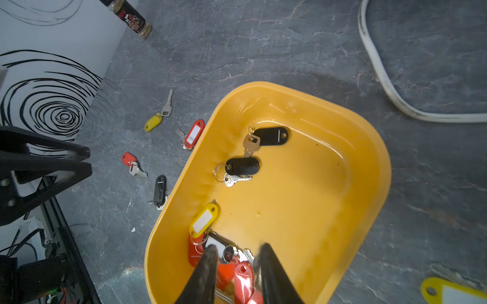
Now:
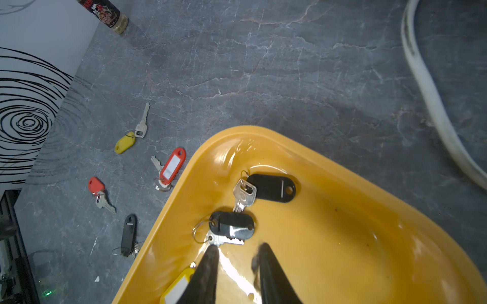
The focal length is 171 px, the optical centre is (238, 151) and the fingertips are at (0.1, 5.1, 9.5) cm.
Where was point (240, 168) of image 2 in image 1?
[248, 125]
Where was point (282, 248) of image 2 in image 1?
[279, 177]
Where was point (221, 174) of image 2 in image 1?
[234, 127]
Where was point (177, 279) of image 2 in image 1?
[201, 211]
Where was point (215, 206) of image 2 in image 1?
[229, 156]
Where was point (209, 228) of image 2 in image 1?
[225, 171]
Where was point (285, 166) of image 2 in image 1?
[280, 119]
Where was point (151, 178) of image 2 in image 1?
[176, 146]
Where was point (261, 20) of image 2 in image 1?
[260, 19]
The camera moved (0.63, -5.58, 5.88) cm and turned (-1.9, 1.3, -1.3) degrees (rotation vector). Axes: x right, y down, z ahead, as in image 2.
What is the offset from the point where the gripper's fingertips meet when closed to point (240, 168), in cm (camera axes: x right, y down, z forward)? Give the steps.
Match in image 1: (248, 125)
Lens distortion: small, but non-square pixels can throw off triangulation
Estimated depth: about 17.0 cm
Right of the camera = (x - centre x) * depth / focal length = (240 - 238) * 17.0 / 171 = 0.2 cm
Down from the camera = (y - centre y) * depth / focal length = (168 - 151) * 17.0 / 171 = 1.7 cm
From the fingertips = (right, down, depth) - fingertips = (0.2, 1.7, 17.0) - (0.1, 5.1, 9.5) = (0.1, -3.4, 7.5) cm
If I closed now, would that point be between the fingertips? no
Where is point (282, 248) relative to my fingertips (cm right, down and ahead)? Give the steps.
Match in image 1: (279, 177)
Lens distortion: small
With the camera's turn undone = (279, 177) rotated by (1.9, -1.3, 1.3) degrees = (274, 172)
Parallax in y = 172 - 248 = -76 px
Pixels from centre = 172 - 151 = 21 px
Depth = (focal length * move down - pixels from centre * move ahead) / parallax = (171 * (-5.58) - 21 * 5.88) / (-76) = (-954.18 - 123.48) / (-76) = -1077.66 / (-76) = 14.2 cm
Right of the camera: about 3.6 cm
Down from the camera: about 7.6 cm
From the fingertips = (right, down, depth) - fingertips = (3.6, 7.6, 14.2) - (0.1, 5.1, 9.5) = (3.5, 2.5, 4.7) cm
If I closed now, would that point be between the fingertips? no
